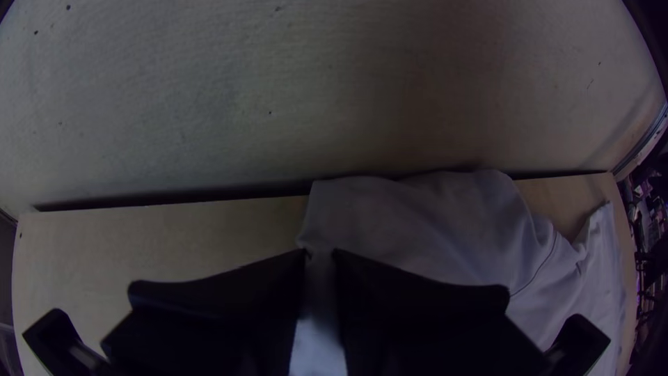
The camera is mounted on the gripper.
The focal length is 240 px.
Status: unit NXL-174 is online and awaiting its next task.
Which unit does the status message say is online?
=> NXL-174
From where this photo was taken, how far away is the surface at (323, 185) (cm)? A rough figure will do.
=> Approx. 16 cm.
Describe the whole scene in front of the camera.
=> A dim view looks onto a pale, flat surface with a crumpled light grey or lavender cloth lying on its right side. Behind it is another broad, pale surface with a few dark specks, separated by a dark gap. Black gripper fingers reach in from the bottom, and there is dark clutter at the right edge.
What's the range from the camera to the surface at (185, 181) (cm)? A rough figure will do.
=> Approx. 15 cm.
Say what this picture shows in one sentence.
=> A black gripper is held over a rumpled, pale greyish cloth on a light-coloured surface in dim light.
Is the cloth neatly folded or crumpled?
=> Crumpled
